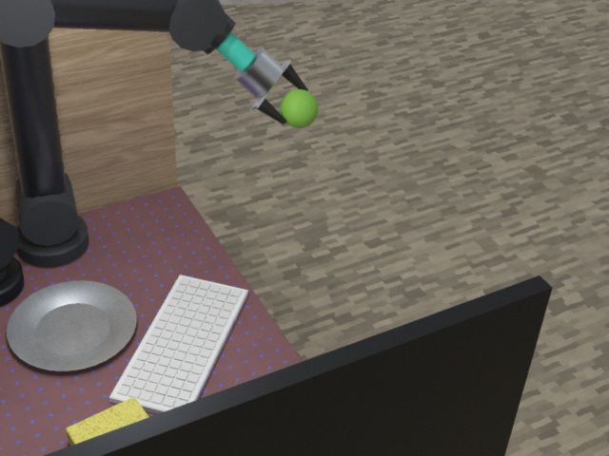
Estimate the camera's range to the plate at (71, 325). Roughly is fine.
=> Approx. 162cm
Tell me which of pixel (77, 20) and pixel (88, 198) sits nearer to the lens.
=> Pixel (77, 20)
Distance of the keyboard at (181, 345) from the lens? Roughly is fine.
=> Approx. 158cm
Need depth of pixel (206, 106) from the camera. Roughly is fine.
=> Approx. 390cm
How far is pixel (507, 225) from where the picture was taken? Roughly is fine.
=> Approx. 338cm
How much deeper does pixel (259, 218) sit in the image than pixel (370, 353)? Roughly is fine.
=> Approx. 250cm
If I'm looking through this camera, how far away is pixel (212, 303)? Roughly is fine.
=> Approx. 166cm
How far is pixel (212, 303) to the keyboard at (181, 345)? Roughly is fine.
=> Approx. 11cm
